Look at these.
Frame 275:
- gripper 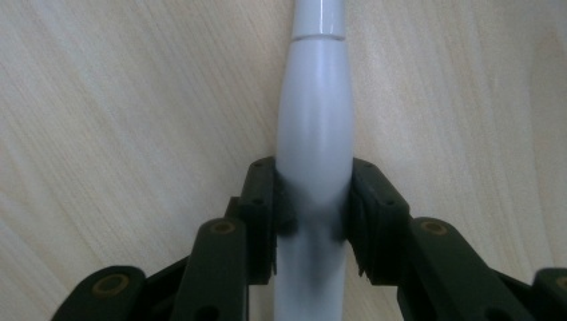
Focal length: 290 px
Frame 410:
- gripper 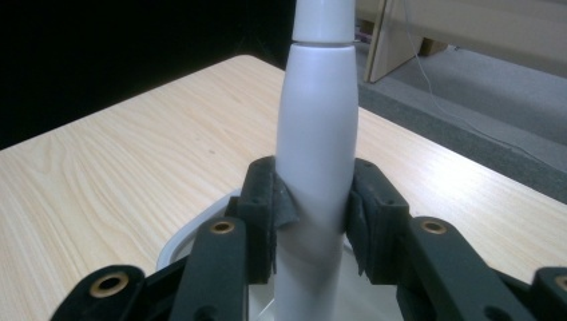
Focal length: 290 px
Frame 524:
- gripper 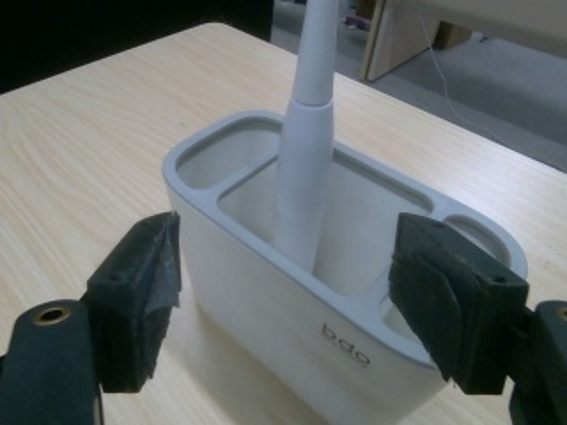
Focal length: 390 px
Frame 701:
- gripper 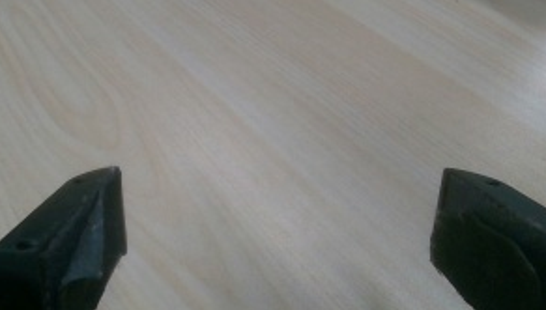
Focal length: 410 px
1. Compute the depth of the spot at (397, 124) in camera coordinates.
16.9 cm.
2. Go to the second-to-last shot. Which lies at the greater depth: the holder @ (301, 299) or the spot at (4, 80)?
The spot at (4, 80).
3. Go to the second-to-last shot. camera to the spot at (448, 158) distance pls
38.4 cm.
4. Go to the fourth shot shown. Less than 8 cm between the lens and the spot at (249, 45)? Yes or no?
No.
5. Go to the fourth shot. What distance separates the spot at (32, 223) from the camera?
6.7 cm.
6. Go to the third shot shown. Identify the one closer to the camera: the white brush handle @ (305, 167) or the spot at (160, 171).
The white brush handle @ (305, 167).
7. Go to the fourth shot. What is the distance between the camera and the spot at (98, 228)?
7.8 cm.
